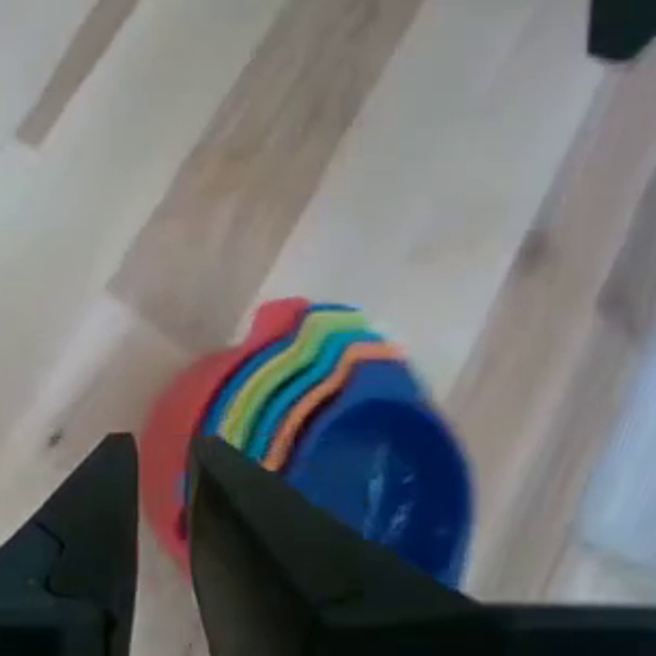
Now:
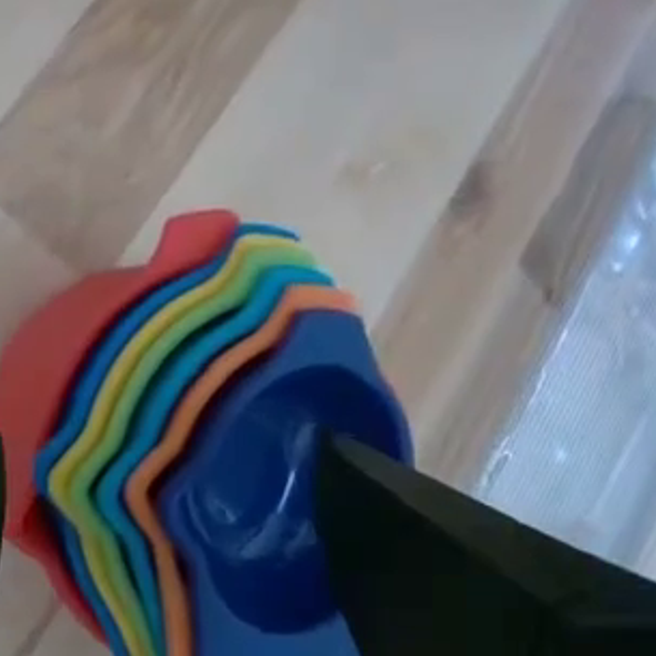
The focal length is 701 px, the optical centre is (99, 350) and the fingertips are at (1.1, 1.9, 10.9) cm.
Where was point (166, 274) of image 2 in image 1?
[256, 348]
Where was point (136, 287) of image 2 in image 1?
[235, 360]
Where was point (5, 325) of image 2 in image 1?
[146, 398]
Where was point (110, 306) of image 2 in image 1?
[218, 376]
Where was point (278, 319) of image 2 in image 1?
[341, 369]
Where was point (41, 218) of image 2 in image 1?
[164, 317]
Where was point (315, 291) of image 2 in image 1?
[368, 346]
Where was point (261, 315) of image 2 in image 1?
[327, 368]
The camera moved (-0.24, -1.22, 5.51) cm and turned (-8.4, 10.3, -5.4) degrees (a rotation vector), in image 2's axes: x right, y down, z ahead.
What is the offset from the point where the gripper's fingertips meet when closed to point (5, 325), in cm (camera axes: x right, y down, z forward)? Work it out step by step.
Same point in image 1: (146, 398)
Lens distortion: small
Corrected for the turn = (146, 398) rotated by (8.4, -10.3, 5.4) degrees = (20, 293)
Shift in y = 293 - 325 = -32 px
Pixels from centre = 293 - 350 = -57 px
Depth = (focal length · move down - pixels from centre · move ahead) / shift = (701 · (-1.22) - (-57) · 5.51) / (-32) = (-855.22 - (-314.07)) / (-32) = -541.15 / (-32) = 16.9 cm
Right of the camera = (x - centre x) · depth / focal length = (5 - 99) · 16.9 / 701 = -2.3 cm
Down from the camera = (y - centre y) · depth / focal length = (325 - 350) · 16.9 / 701 = -0.6 cm
Offset = (right, down, depth) - fingertips = (-2.3, -0.6, 16.9) - (1.1, 1.9, 10.9) = (-3.4, -2.5, 6.0) cm
Between the fingers? no
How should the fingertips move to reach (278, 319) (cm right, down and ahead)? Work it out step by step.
Same point in image 1: (341, 369)
Lens distortion: small
Corrected for the turn = (341, 369) rotated by (8.4, -10.3, 5.4) degrees = (210, 283)
Shift in x = 210 - 278 = -68 px
Pixels from centre = 210 - 99 = 111 px
Depth = (focal length · move right - pixels from centre · move ahead) / shift = (701 · (-0.24) - 111 · 5.51) / (-68) = (-168.24 - 611.61) / (-68) = -779.85 / (-68) = 11.5 cm
Right of the camera = (x - centre x) · depth / focal length = (278 - 99) · 11.5 / 701 = 2.9 cm
Down from the camera = (y - centre y) · depth / focal length = (319 - 350) · 11.5 / 701 = -0.5 cm
Offset = (right, down, depth) - fingertips = (2.9, -0.5, 11.5) - (1.1, 1.9, 10.9) = (1.8, -2.4, 0.6) cm
Between the fingers? no
